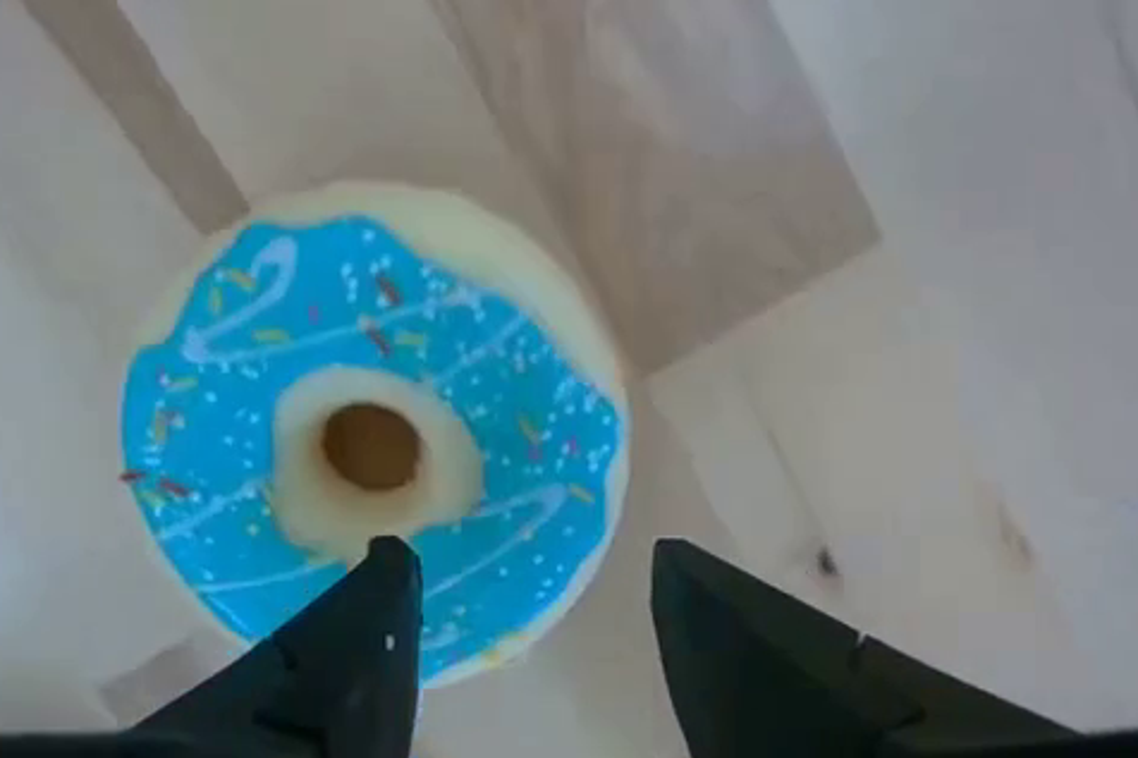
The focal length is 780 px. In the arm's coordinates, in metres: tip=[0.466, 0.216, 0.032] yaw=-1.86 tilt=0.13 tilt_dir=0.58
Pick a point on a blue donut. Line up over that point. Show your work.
Blue donut: pixel (371, 448)
Going straight down, the gripper lands at: (539, 542)
Gap right in the image ≈ -0.027 m
Gap up in the image ≈ 0.012 m
Image right, in the arm's axes = (cos(yaw), sin(yaw)) = (cos(-1.86), sin(-1.86)) = (-0.285, -0.958)
Image up, in the arm's axes = (-sin(yaw), cos(yaw)) = (0.958, -0.285)
Move = gap right * image right + gap up * image up = -0.027 * (-0.285, -0.958) + 0.012 * (0.958, -0.285) = (0.019, 0.022) m
Goal = tip + move = (0.466, 0.216) + (0.019, 0.022) = (0.485, 0.238) m
Distance to move = sqrt(0.019^2 + 0.022^2) = 0.029 m
Already lined up (within 0.02 m)? 0.029 >= 0.02, so no
